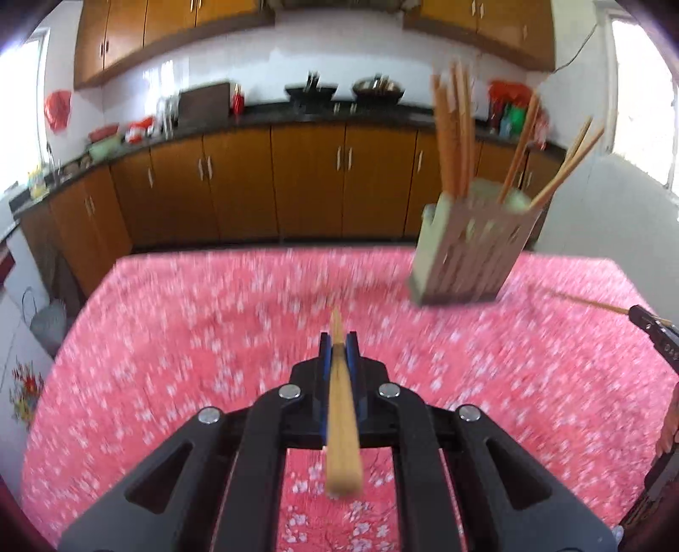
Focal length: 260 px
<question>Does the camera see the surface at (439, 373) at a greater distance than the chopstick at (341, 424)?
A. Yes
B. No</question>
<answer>A.</answer>
